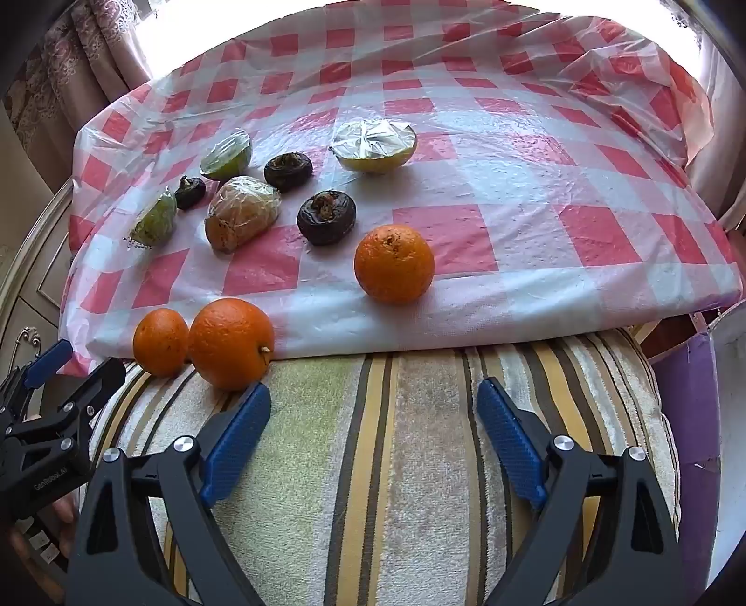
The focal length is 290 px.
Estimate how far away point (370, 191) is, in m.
0.19
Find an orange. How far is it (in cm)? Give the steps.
Location: (395, 261)
Endpoints: (354, 264), (434, 264)
Apparent size = 434 − 354 = 80 px
Actual size ≈ 3.6 cm
Depth = focal length × actual size ÷ apparent size = 290 × 3.6 ÷ 80 = 13.1 cm
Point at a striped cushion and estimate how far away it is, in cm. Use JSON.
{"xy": [374, 491], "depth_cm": 7.9}
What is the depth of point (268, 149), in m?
0.26
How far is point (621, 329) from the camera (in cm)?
12.7
